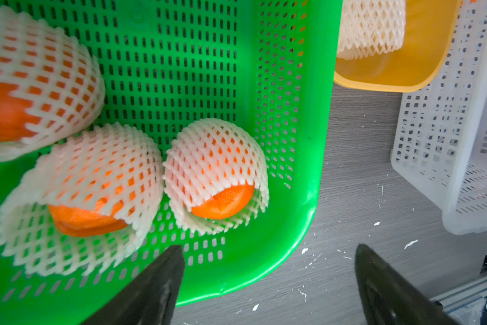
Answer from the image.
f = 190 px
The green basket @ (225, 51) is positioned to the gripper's left.
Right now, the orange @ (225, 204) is 6.1 centimetres from the gripper tips.
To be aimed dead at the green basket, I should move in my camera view up.
